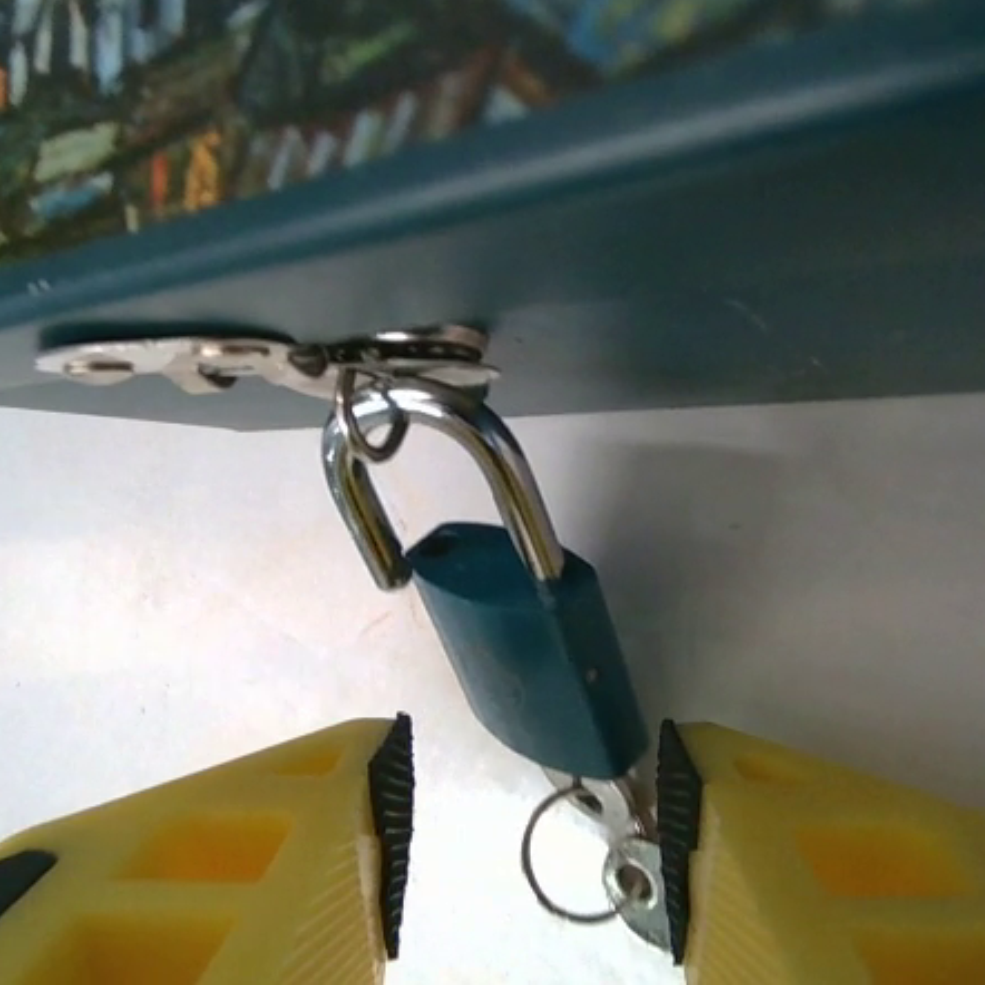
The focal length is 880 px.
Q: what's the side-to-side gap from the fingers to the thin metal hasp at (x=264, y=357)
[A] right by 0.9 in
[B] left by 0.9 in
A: [B]
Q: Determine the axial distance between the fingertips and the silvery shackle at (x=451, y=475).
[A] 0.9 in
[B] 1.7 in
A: [B]
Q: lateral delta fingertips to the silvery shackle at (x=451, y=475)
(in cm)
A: Left by 1.2 cm
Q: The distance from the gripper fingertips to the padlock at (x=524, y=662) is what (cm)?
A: 1.3 cm
